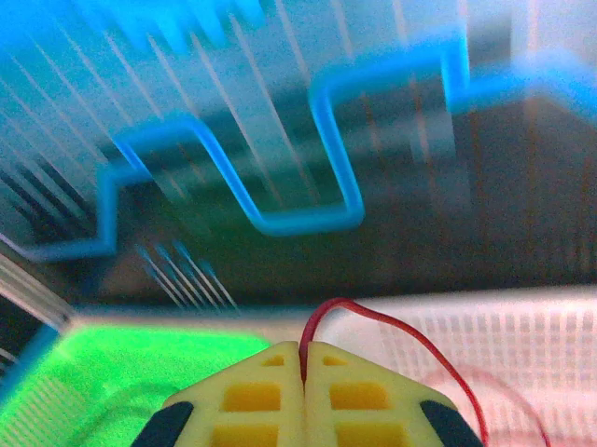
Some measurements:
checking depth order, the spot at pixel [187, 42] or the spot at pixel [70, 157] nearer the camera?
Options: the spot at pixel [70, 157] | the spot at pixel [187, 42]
the spot at pixel [187, 42]
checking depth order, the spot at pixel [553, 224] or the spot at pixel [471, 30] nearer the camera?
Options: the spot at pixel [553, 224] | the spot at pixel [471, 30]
the spot at pixel [471, 30]
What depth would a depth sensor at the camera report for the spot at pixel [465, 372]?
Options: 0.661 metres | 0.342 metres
0.342 metres
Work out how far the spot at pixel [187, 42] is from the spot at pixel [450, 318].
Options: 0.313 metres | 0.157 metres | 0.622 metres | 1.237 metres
0.313 metres
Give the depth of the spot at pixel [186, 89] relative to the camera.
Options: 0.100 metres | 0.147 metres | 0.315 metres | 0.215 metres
0.315 metres
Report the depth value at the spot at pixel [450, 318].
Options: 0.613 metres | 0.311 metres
0.311 metres
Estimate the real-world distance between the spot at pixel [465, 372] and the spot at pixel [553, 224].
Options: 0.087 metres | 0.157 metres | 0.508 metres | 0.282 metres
0.157 metres
